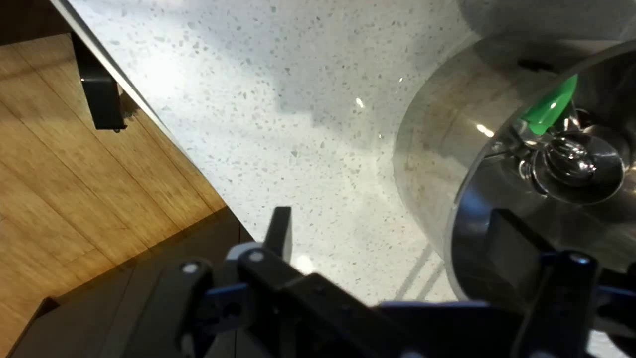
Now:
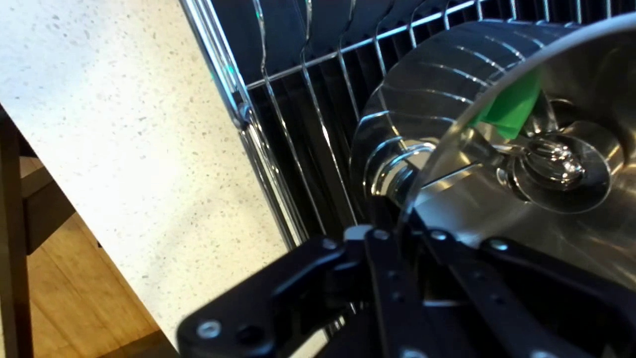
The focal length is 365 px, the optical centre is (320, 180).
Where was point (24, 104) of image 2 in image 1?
out of view
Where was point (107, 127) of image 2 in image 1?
out of view
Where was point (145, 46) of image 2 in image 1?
out of view
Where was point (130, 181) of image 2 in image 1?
out of view
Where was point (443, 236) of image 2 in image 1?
on the gripper
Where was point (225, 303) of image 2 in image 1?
on the gripper
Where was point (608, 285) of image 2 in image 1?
on the gripper
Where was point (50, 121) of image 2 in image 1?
out of view
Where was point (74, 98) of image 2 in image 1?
out of view
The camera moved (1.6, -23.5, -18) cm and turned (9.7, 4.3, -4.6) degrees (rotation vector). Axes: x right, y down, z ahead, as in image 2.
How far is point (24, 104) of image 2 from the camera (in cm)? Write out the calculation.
Same point in image 1: out of view, so can't triangulate
Estimated depth ≈ 28.8 cm
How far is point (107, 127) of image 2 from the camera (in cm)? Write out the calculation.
Same point in image 1: out of view, so can't triangulate
Estimated depth ≈ 30.6 cm
